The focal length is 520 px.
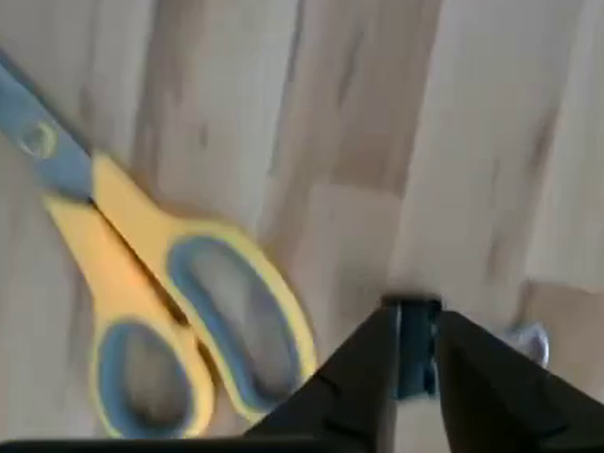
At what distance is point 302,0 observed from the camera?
0.533ft

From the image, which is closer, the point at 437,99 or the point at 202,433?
the point at 437,99

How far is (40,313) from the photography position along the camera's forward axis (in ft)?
0.600

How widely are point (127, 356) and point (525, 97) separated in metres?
0.156

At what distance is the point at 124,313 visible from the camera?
0.174 meters

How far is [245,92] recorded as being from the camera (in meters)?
0.167

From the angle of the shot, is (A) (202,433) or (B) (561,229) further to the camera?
(A) (202,433)

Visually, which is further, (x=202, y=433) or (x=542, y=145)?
(x=202, y=433)

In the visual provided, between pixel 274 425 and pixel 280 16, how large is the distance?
0.136m

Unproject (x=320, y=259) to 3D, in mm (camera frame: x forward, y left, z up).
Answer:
(170, -7, -11)

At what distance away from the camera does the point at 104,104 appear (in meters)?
0.173

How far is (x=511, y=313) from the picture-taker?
6.48 inches

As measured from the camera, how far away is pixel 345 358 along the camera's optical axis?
0.080 meters

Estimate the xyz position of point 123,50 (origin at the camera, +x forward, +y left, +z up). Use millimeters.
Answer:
(170, 55, 55)

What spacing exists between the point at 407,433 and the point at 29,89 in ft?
0.546

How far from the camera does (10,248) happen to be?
18.2cm

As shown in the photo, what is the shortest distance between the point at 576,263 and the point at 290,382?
10.4cm

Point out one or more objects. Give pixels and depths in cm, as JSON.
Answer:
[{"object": "scissors", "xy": [159, 321], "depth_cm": 17.1}]
